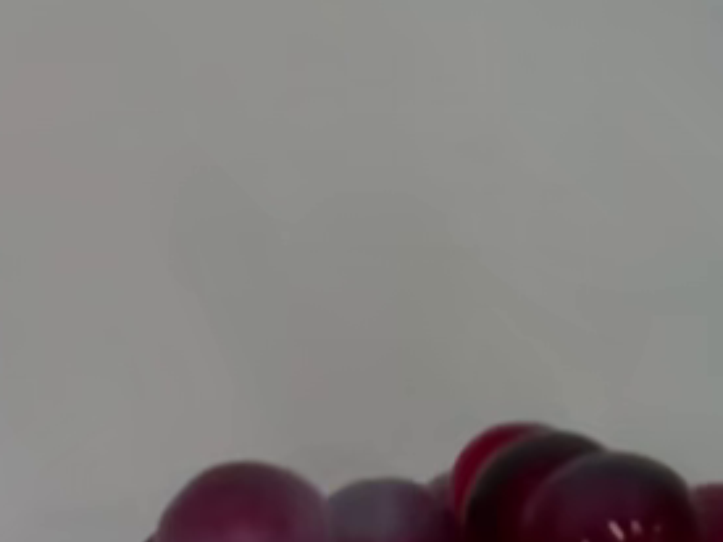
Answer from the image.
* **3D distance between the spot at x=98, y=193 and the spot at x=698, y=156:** 100 mm.
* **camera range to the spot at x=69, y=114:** 280 mm.
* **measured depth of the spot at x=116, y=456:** 257 mm.
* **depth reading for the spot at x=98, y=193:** 273 mm.
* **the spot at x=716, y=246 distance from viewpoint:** 259 mm.
